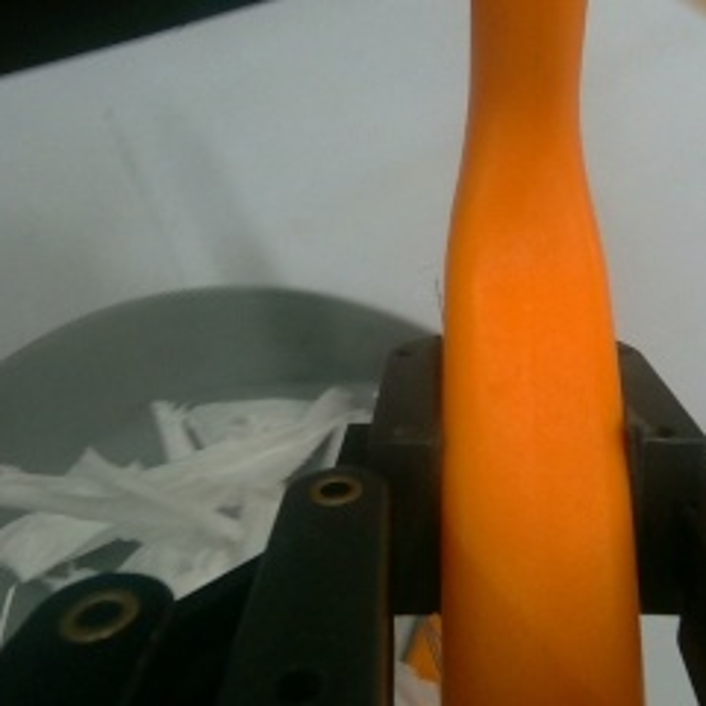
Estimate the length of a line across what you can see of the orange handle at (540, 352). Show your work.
True size ≈ 2.2 cm
Opposite edges: (445, 352), (613, 352)
Apparent size = 613 - 445 = 168 px
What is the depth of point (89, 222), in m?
0.257
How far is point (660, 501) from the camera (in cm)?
7.7
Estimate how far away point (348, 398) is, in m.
0.210
